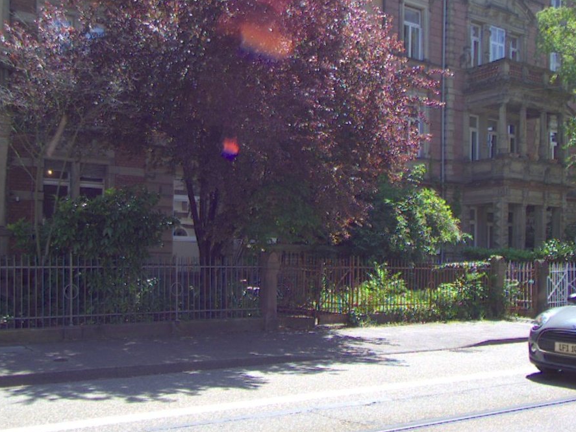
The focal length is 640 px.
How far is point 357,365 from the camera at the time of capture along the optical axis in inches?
381

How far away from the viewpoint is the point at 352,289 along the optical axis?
14.8 meters

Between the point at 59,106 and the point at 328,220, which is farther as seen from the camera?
the point at 328,220

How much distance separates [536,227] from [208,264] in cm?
1702

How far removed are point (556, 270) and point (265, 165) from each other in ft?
39.0

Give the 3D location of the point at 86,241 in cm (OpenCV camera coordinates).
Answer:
(-346, 40, 1060)

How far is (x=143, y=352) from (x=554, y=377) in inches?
226

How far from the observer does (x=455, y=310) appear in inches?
665

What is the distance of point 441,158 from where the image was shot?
2595 centimetres

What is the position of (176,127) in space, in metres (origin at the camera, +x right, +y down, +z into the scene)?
(-2.00, -1.52, 11.31)

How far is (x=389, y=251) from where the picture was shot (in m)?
18.7

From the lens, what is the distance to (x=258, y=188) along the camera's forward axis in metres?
12.2

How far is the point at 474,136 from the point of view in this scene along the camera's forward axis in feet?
90.3

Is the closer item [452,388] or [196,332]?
[452,388]

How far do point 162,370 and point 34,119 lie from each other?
5025mm

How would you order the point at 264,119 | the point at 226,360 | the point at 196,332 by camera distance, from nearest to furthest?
the point at 226,360
the point at 264,119
the point at 196,332

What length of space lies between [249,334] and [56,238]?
4.09 metres

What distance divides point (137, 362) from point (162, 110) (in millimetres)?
4056

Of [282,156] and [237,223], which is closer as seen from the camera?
[282,156]

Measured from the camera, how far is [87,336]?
10739mm

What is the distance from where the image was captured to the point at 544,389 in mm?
8081

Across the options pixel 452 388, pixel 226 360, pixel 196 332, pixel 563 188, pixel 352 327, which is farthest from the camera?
pixel 563 188

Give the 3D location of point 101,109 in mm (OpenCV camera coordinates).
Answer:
(-3399, -1871, 11425)
